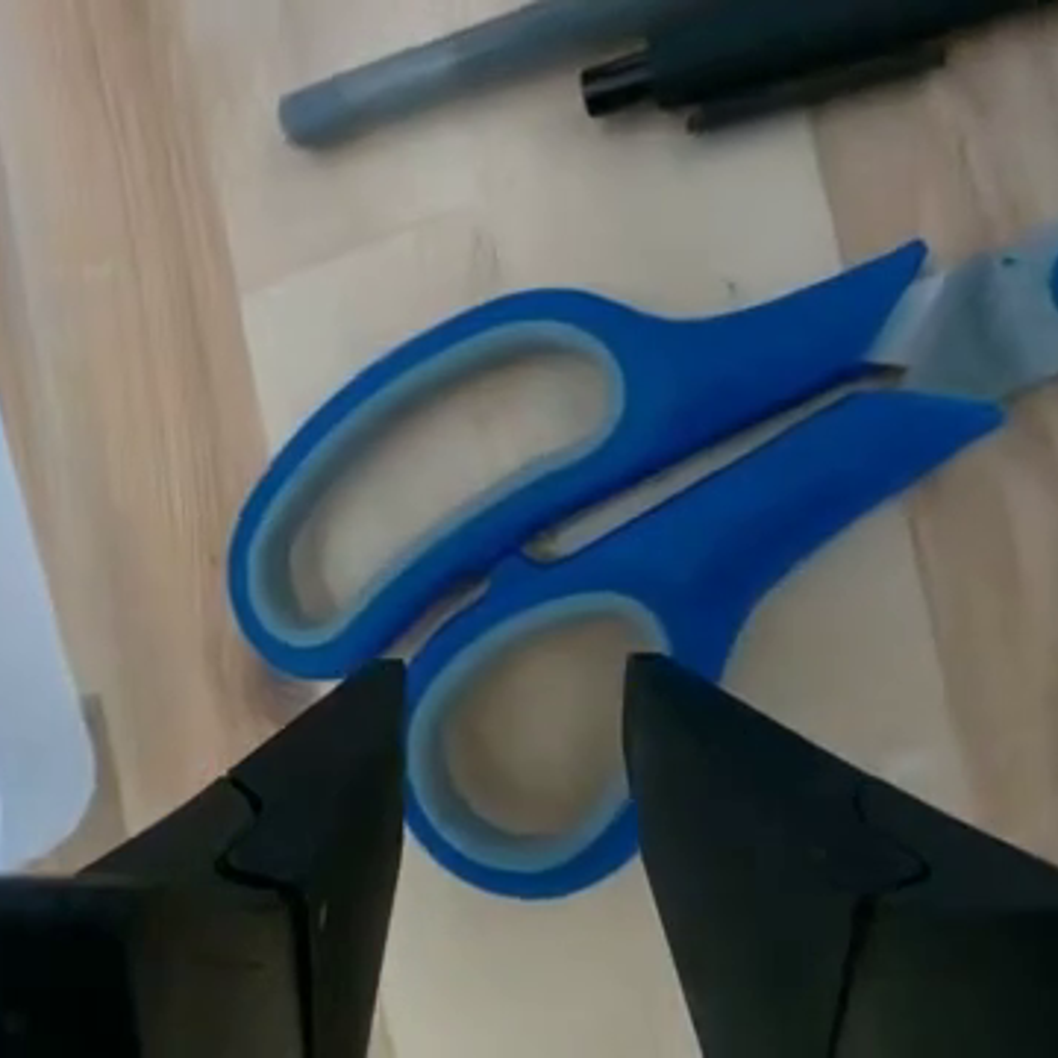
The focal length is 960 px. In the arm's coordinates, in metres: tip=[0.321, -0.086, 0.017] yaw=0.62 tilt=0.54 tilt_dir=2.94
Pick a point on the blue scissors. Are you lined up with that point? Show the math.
Blue scissors: pixel (662, 545)
Going straight down, the gripper lands at: (578, 681)
Error right in the image ≈ 0.014 m
Error up in the image ≈ 0.018 m
Image right, in the arm's axes = (cos(yaw), sin(yaw)) = (cos(0.62), sin(0.62)) = (0.814, 0.581)
Image up, in the arm's axes = (-sin(yaw), cos(yaw)) = (-0.581, 0.814)
Move = error right * image right + error up * image up = 0.014 * (0.814, 0.581) + 0.018 * (-0.581, 0.814) = (0.001, 0.023) m
New position = tip + move = (0.321, -0.086) + (0.001, 0.023) = (0.322, -0.063) m
Length of the move = sqrt(0.001^2 + 0.023^2) = 0.023 m
Lined up (within 0.02 m)? 0.023 >= 0.02, so no
